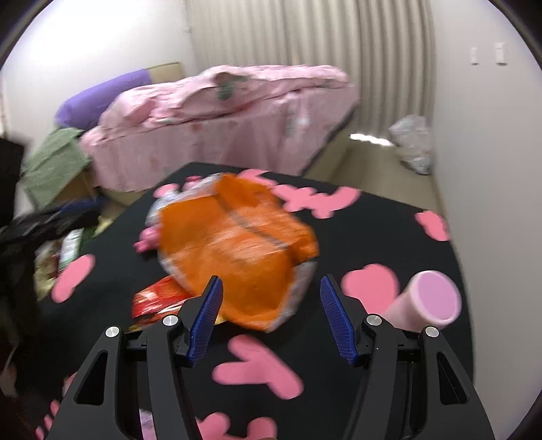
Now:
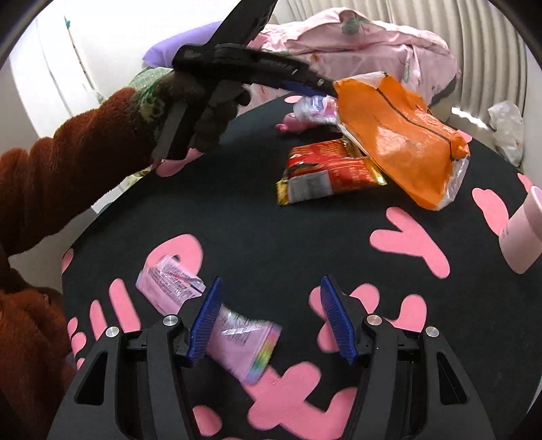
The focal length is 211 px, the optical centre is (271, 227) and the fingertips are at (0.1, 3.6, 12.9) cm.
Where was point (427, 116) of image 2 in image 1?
[269, 213]
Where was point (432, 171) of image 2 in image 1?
[263, 290]
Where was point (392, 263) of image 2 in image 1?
[237, 394]
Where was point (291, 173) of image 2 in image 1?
[136, 322]
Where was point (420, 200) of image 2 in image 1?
[252, 326]
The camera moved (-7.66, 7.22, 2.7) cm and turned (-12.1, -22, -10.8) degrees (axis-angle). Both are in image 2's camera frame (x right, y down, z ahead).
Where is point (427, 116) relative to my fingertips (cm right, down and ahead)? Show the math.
Match in image 1: (269, 213)
Lens distortion: too large to triangulate
Depth by eye ~ 14.5 cm
Right of the camera ~ 15.7 cm
Down from the camera ~ -11.2 cm
Offset = (right, down, depth) - fingertips = (15.7, -11.2, 14.5) - (0.1, 3.6, 12.9) = (15.6, -14.8, 1.6) cm
Between the fingers? no
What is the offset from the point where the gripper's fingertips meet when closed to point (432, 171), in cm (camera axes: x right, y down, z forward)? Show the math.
Match in image 1: (263, 290)
Lens distortion: too large to triangulate
Depth by eye ~ 12.4 cm
Right of the camera ~ 12.5 cm
Down from the camera ~ -4.3 cm
Offset = (right, down, depth) - fingertips = (12.5, -4.3, 12.4) - (0.1, 3.6, 12.9) = (12.4, -7.9, -0.5) cm
Between the fingers? no
